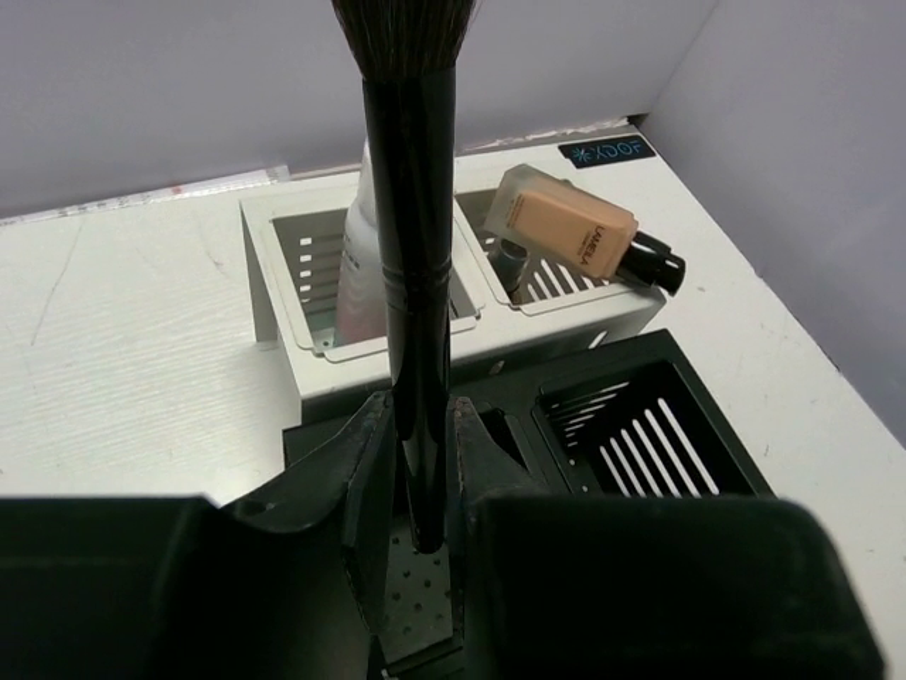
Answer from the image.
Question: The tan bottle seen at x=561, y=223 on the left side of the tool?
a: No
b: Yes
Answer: a

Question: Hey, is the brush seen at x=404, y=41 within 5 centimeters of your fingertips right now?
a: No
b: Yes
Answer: a

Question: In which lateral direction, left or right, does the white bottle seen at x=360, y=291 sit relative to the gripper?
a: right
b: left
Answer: b

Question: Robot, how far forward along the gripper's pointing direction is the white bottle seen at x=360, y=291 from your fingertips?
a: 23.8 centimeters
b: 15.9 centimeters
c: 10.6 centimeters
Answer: c

